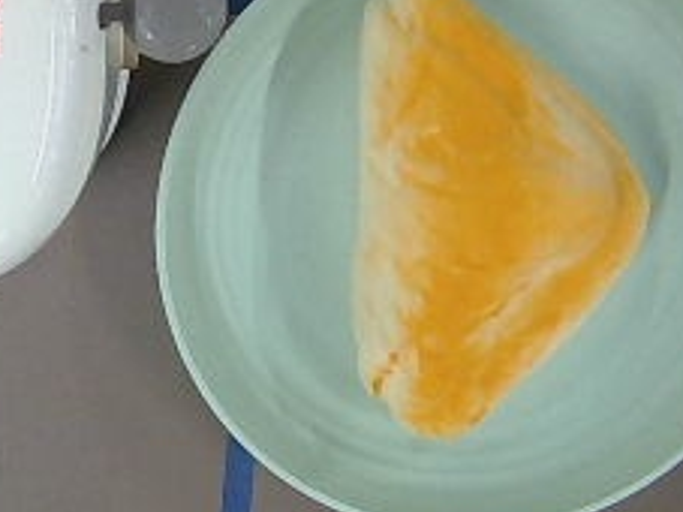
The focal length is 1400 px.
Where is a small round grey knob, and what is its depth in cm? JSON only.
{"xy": [176, 10], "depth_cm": 30.8}
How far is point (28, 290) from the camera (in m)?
0.458
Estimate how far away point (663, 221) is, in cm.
44.6
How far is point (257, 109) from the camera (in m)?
0.439
